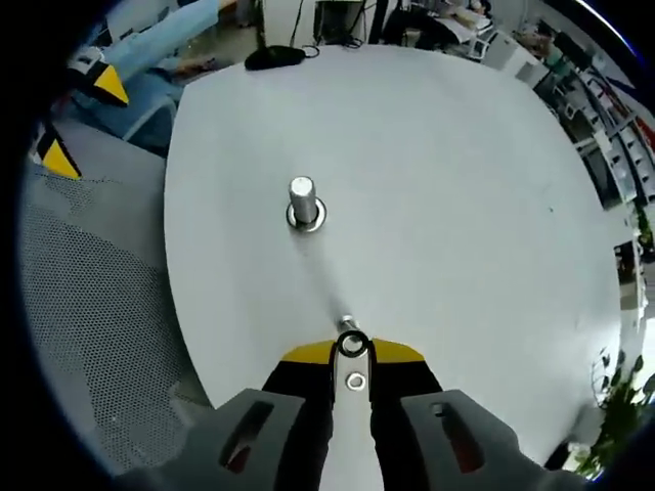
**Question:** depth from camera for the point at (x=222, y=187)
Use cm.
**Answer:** From where the picture was taken, the point at (x=222, y=187) is about 21.1 centimeters away.

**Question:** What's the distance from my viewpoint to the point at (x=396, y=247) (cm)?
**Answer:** Measured from the camera, the point at (x=396, y=247) is 21.4 centimeters away.

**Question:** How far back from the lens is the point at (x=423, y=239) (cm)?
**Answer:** From the lens, the point at (x=423, y=239) is about 22.0 centimeters away.

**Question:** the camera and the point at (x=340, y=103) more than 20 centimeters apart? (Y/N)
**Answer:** Y

